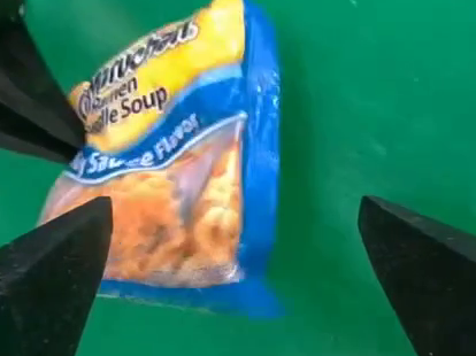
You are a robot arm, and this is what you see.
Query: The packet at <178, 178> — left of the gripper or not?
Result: Yes.
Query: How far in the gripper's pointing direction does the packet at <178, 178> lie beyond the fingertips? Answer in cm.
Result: Moving straight along its axis, the tool tip reaches the level of the packet at <178, 178> after 2.6 centimeters.
